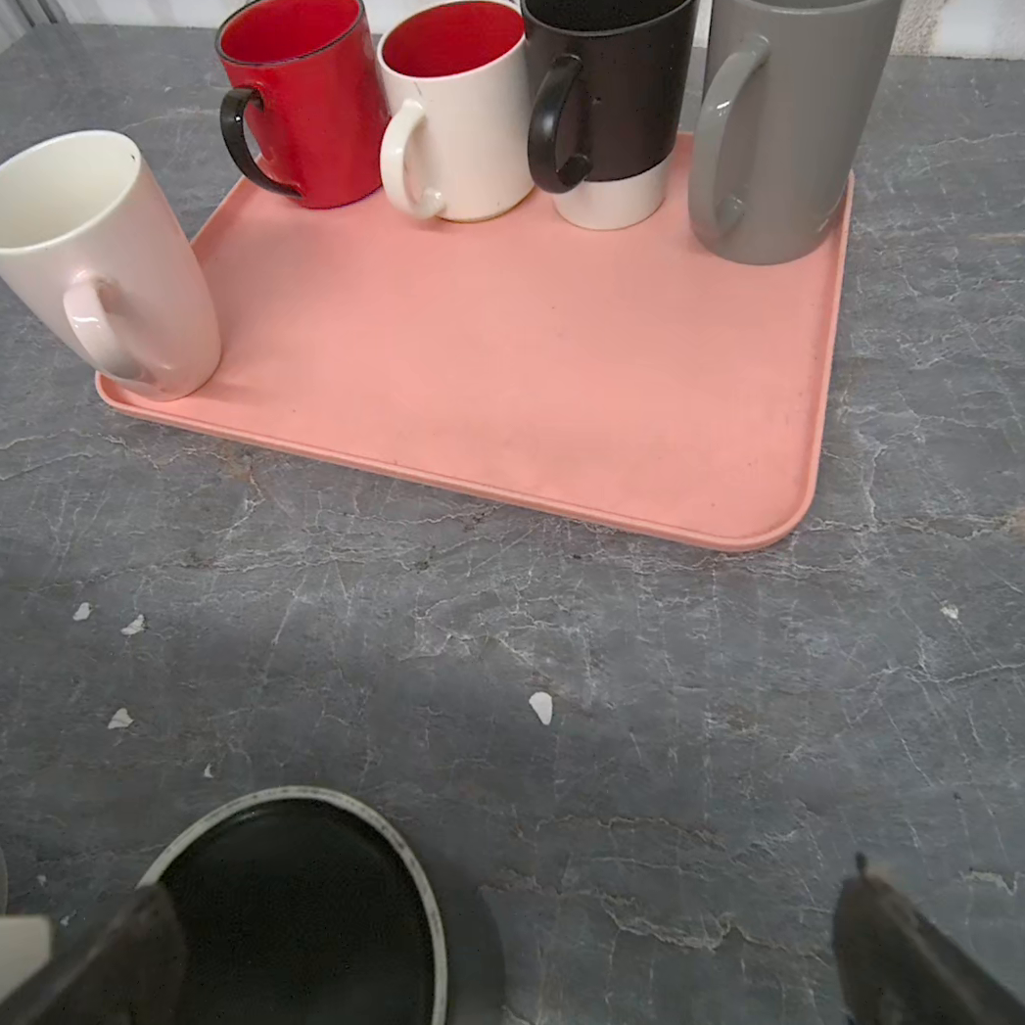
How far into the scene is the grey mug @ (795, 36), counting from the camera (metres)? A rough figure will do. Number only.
0.27
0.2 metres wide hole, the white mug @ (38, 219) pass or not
yes
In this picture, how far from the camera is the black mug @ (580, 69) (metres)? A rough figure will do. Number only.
0.31
